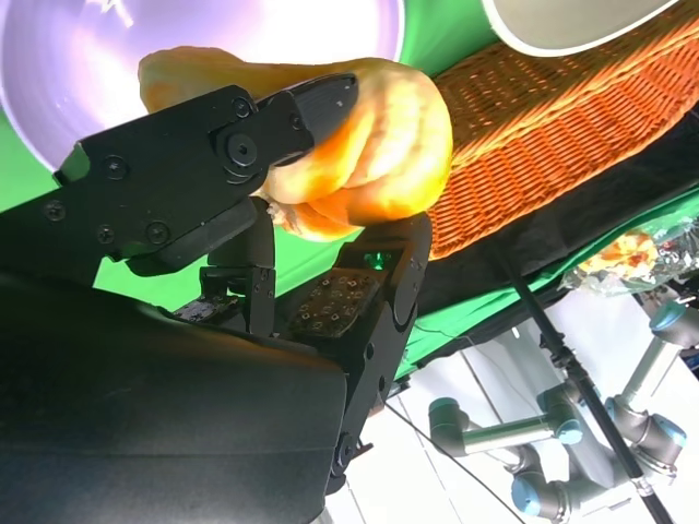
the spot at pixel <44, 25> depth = 168 mm.
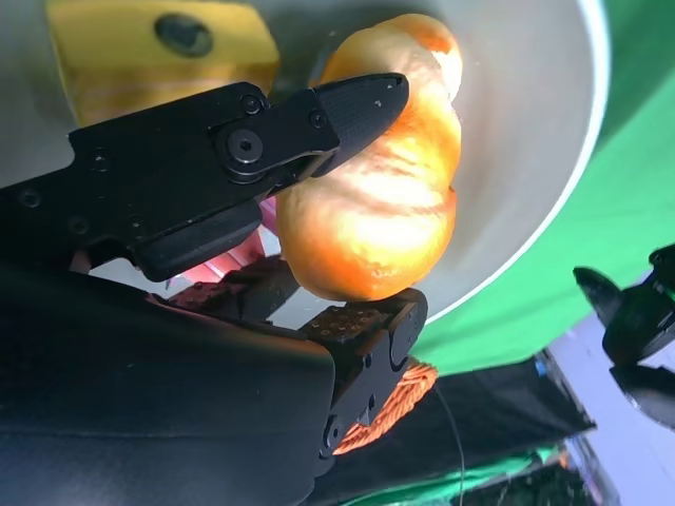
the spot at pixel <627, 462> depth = 2315 mm.
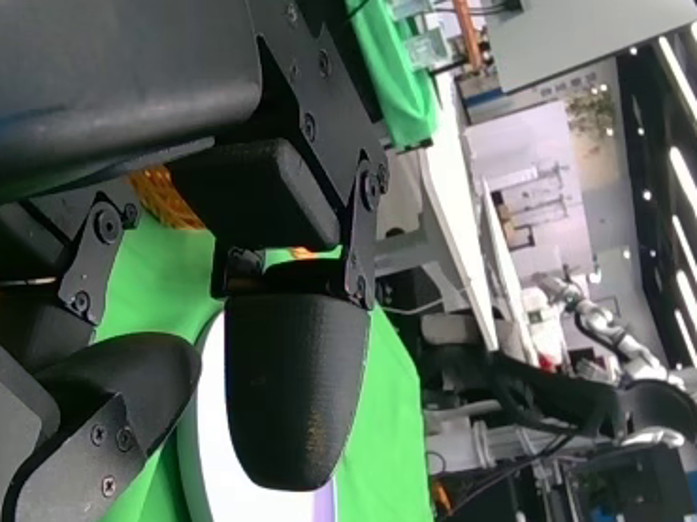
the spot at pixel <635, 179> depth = 5731 mm.
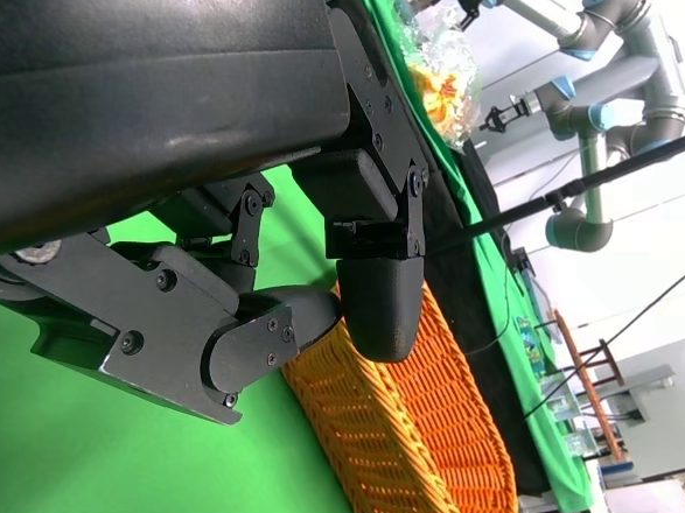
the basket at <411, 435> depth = 282 mm.
